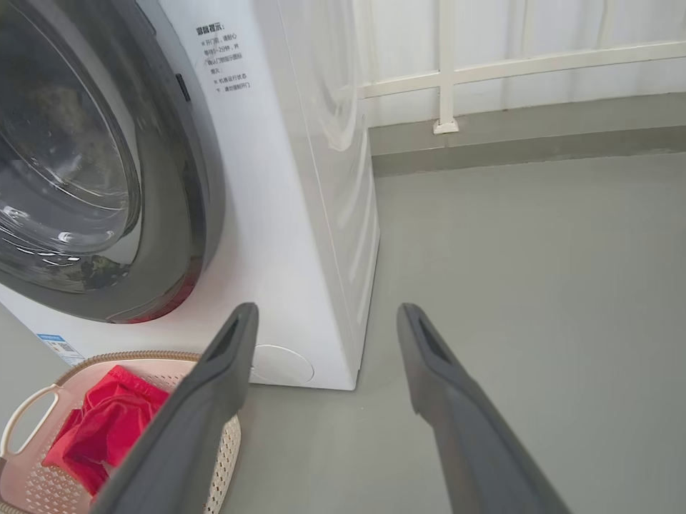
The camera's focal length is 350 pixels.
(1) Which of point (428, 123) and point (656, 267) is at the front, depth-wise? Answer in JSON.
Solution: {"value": "point (656, 267)"}
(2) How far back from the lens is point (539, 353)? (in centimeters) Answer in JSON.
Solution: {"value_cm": 51.1}
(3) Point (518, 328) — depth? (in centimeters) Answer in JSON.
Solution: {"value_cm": 55.2}
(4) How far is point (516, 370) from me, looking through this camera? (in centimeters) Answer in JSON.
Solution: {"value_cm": 49.7}
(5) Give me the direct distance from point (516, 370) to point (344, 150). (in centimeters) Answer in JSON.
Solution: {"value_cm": 38.2}
